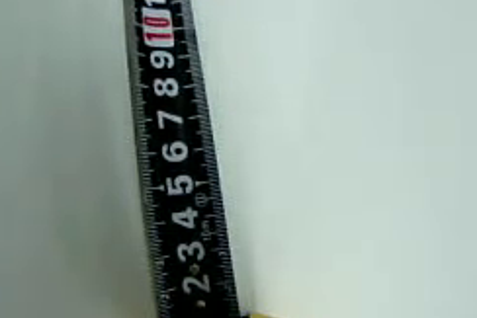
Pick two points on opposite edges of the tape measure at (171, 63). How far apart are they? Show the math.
Actual size ≈ 2.0 cm
Edges: (132, 69), (198, 59)
Apparent size = √((198 − 132)² + (69 − 59)²) = 67 px
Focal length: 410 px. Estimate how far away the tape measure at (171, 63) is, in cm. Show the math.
Distance from the camera = focal length × actual size ÷ apparent size = 410 × 2.0 ÷ 67 = 12.2 cm
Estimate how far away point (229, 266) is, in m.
0.112
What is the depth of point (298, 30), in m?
0.138
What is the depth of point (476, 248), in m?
0.125
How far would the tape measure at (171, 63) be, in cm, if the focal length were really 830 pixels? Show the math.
Distance from the camera = focal length × actual size ÷ apparent size = 830 × 2.0 ÷ 67 = 24.8 cm
